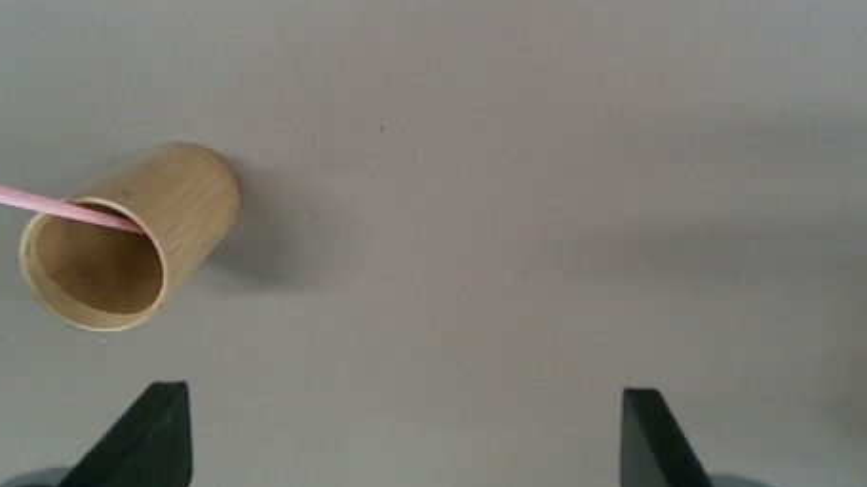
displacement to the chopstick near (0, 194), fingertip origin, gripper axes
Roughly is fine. Left 8 inches, up 0 inches, forward 7 inches.
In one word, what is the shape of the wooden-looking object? Cylindrical
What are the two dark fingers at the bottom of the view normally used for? Gripping and picking things up
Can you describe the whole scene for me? A light brown bamboo or wooden cup is on a plain greyish surface toward the left, with a thin pink stick reaching into its open end from the left edge. Two dark gripper fingers show at the bottom of the view, and the rest of the surface is mostly bare with a few soft shadows.
